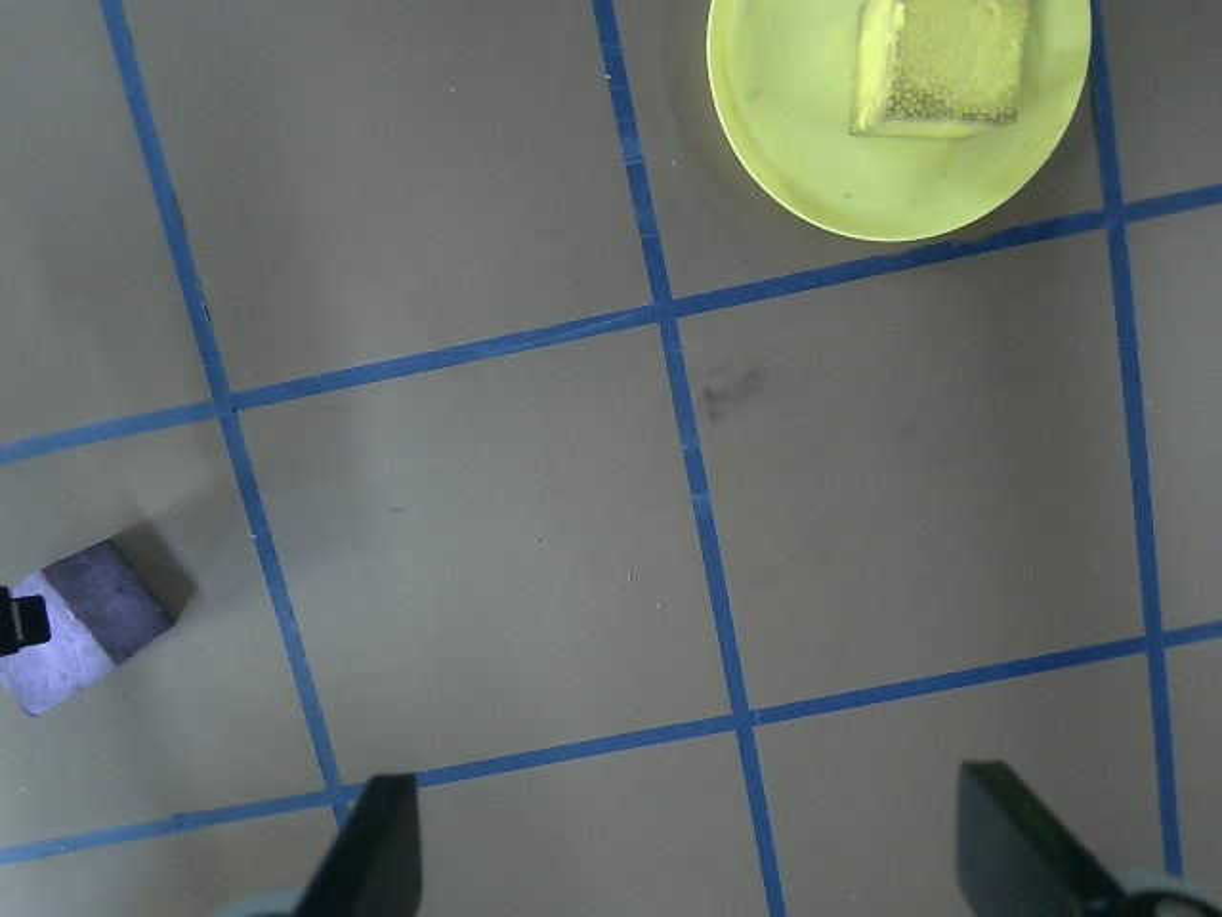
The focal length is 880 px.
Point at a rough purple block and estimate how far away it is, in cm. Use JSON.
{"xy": [104, 616], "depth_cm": 46.3}
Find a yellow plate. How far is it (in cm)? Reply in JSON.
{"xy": [783, 56], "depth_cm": 44.2}
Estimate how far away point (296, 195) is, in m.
0.459
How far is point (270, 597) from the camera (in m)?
0.503
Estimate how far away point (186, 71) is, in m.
0.448
